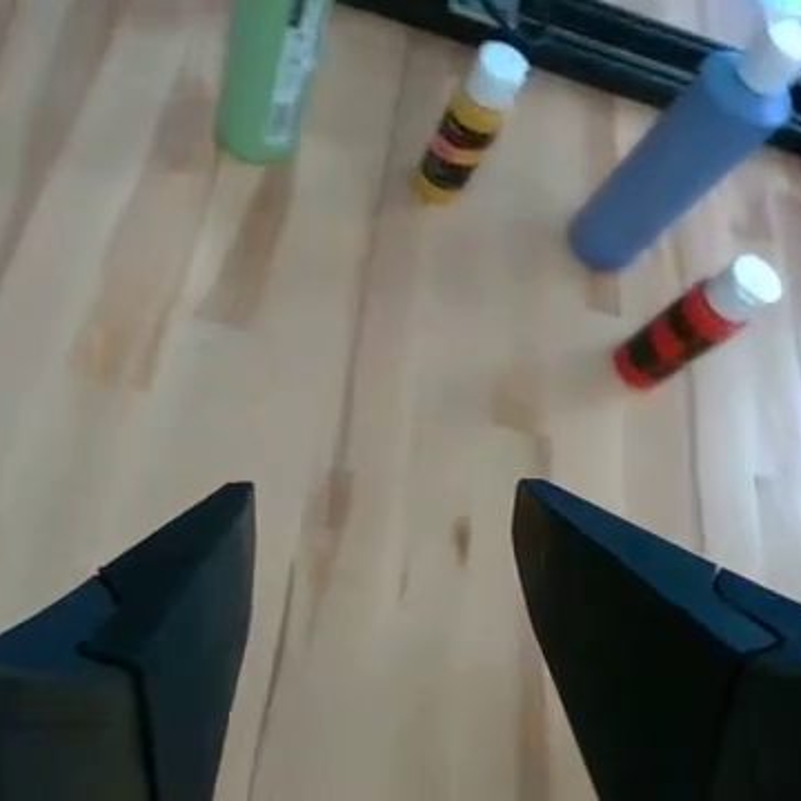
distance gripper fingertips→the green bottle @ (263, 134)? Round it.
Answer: About 36 cm.
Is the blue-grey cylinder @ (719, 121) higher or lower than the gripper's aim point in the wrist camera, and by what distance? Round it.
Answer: Up: 6 cm.
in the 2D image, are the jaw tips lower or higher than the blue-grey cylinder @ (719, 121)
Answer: Lower.
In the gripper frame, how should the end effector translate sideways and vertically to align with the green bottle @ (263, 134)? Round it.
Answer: Left: 5 cm / up: 5 cm.
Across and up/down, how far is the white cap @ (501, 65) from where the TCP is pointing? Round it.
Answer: Right: 8 cm / up: 8 cm.
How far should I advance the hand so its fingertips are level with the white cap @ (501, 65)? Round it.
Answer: About 32 cm.
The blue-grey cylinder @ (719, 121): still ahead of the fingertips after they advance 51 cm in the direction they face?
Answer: No.
